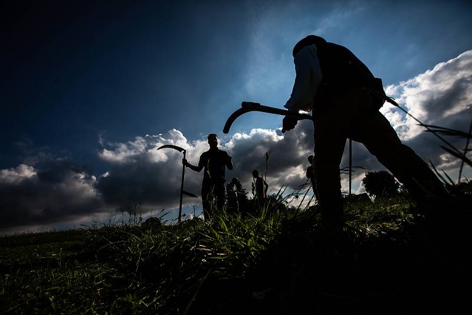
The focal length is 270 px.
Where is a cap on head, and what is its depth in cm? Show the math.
Pixel: (307, 43)
Edge pixels: (292, 51), (322, 37)
Apparent size = √((322 − 292)² + (51 − 37)²) = 33 px
Real size ≈ 26.1 cm
Depth = focal length × real size ÷ apparent size = 270 × 26.1 ÷ 33 = 213.5 cm
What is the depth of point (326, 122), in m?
1.81
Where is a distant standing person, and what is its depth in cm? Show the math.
Pixel: (212, 175)
Edge pixels: (208, 219), (213, 133)
Apparent size = √((213 − 208)² + (219 − 133)²) = 86 px
Real size ≈ 141.7 cm
Depth = focal length × real size ÷ apparent size = 270 × 141.7 ÷ 86 = 444.9 cm
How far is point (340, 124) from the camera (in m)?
1.78
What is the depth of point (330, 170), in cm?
182.4
